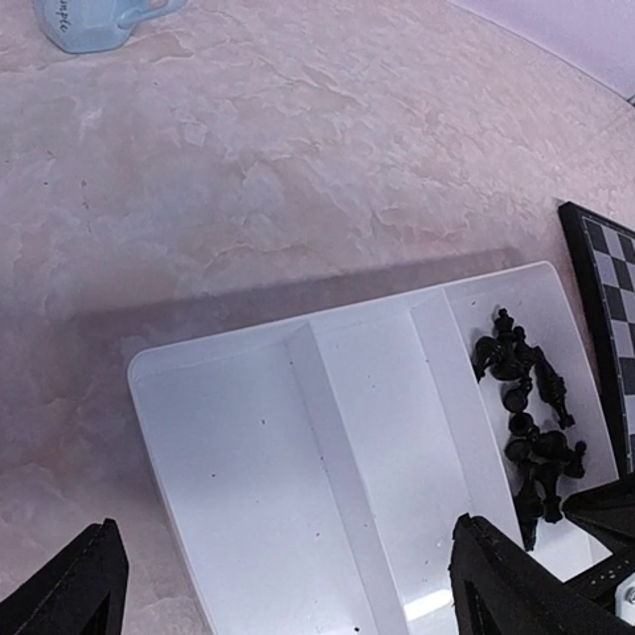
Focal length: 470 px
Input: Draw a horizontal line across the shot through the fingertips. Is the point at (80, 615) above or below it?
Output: Below
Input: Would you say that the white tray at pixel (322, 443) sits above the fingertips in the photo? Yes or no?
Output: Yes
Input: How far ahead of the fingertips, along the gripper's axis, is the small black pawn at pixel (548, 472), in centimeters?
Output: 12 cm
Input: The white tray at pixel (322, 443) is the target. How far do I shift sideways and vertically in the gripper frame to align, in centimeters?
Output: 2 cm right, 6 cm down
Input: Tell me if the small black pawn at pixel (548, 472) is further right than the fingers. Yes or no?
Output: Yes
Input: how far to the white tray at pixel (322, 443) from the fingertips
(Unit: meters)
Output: 0.12 m
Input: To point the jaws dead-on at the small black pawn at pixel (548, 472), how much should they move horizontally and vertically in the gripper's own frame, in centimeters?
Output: 17 cm right, 11 cm down
